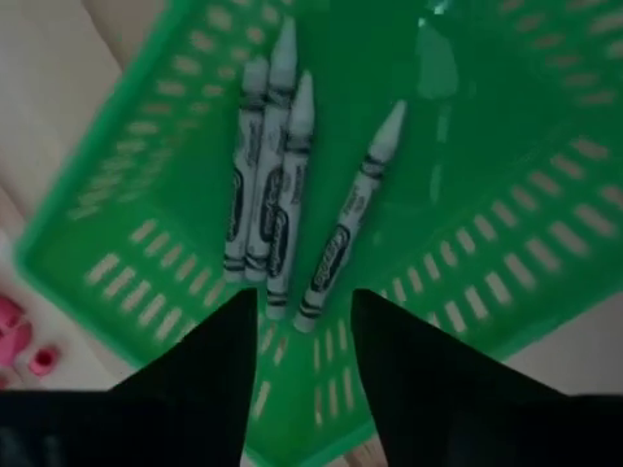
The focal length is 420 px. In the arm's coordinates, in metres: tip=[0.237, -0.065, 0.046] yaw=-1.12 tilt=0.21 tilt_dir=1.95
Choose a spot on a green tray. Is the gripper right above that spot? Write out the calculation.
Green tray: at (475, 247)
Where the gripper would land: (326, 244)
Gap right in the picture ~ 0.050 m
Gap up in the picture ~ 0.005 m
Picture right, in the arm's axes = (cos(yaw), sin(yaw)) = (cos(-1.12), sin(-1.12)) = (0.436, -0.900)
Picture up, in the arm's axes = (-sin(yaw), cos(yaw)) = (0.900, 0.436)
Move = gap right * picture right + gap up * picture up = 0.050 * (0.436, -0.900) + 0.005 * (0.900, 0.436) = (0.026, -0.043) m
Target = tip + move = (0.237, -0.065) + (0.026, -0.043) = (0.263, -0.108) m
Length of the move = sqrt(0.026**2 + (-0.043)**2) = 0.050 m
Lined up (within 0.02 m)? 0.050 >= 0.02, so no
